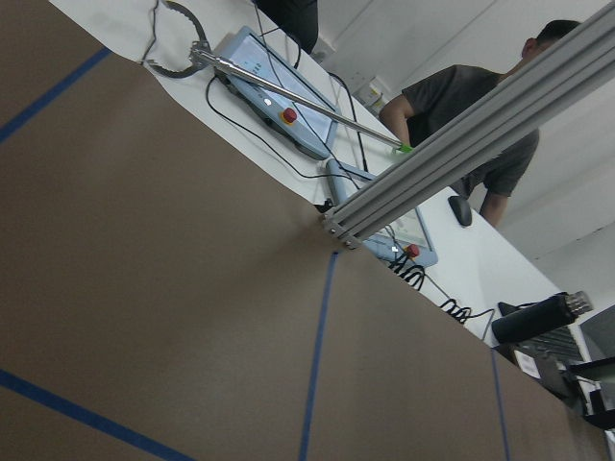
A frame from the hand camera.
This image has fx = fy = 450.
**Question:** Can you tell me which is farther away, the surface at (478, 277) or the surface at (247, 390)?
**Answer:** surface at (478, 277)

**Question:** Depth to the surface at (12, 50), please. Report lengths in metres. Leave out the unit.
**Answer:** 0.465

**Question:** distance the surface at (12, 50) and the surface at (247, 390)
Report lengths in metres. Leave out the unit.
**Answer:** 0.431

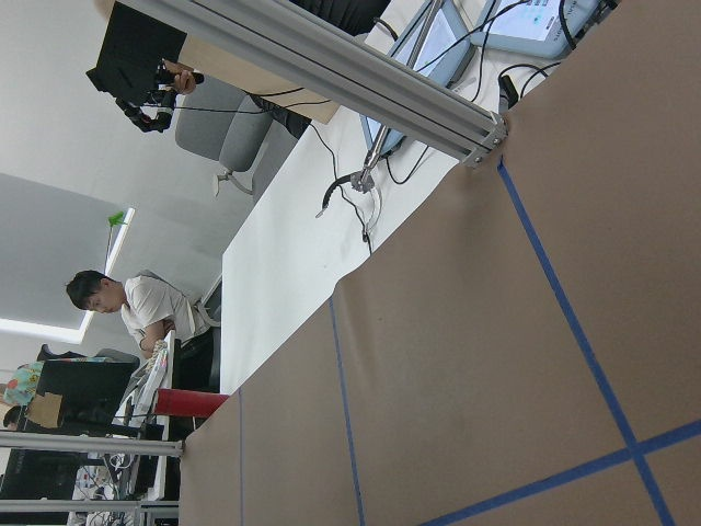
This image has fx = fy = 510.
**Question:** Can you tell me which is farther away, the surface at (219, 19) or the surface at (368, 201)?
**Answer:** surface at (368, 201)

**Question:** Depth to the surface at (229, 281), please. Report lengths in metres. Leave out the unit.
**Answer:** 1.707

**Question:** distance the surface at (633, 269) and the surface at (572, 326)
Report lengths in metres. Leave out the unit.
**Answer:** 0.077

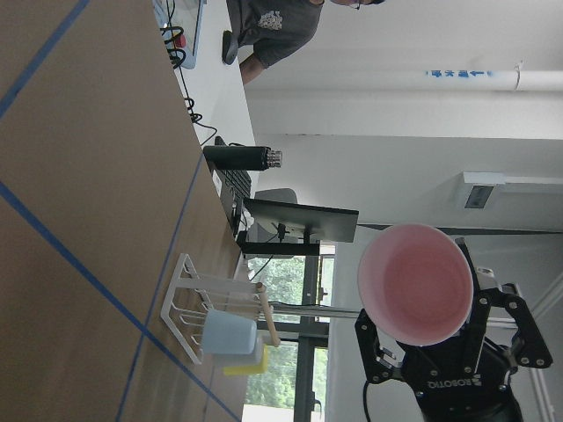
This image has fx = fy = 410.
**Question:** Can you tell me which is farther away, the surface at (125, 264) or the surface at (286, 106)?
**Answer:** surface at (286, 106)

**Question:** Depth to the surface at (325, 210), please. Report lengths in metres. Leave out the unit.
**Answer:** 1.093

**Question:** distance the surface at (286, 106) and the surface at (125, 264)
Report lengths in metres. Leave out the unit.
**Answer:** 2.189

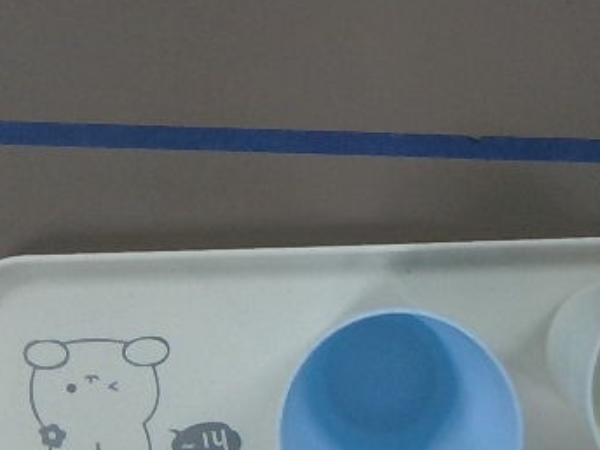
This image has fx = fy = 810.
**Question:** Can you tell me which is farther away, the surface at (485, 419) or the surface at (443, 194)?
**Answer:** surface at (443, 194)

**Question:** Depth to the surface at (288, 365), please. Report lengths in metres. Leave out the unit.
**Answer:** 0.337

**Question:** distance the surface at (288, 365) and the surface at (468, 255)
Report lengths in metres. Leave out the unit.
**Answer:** 0.087

